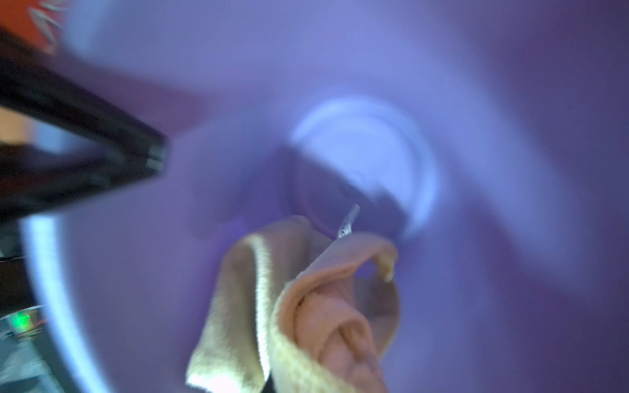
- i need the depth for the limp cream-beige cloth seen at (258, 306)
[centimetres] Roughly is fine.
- 11 cm
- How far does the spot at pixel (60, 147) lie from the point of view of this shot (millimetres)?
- 65 mm
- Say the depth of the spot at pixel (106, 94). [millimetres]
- 71 mm
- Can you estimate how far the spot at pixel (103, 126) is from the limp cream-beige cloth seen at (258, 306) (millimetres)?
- 89 mm
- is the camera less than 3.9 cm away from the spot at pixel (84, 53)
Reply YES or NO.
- NO
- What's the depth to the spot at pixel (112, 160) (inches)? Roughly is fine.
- 3 in
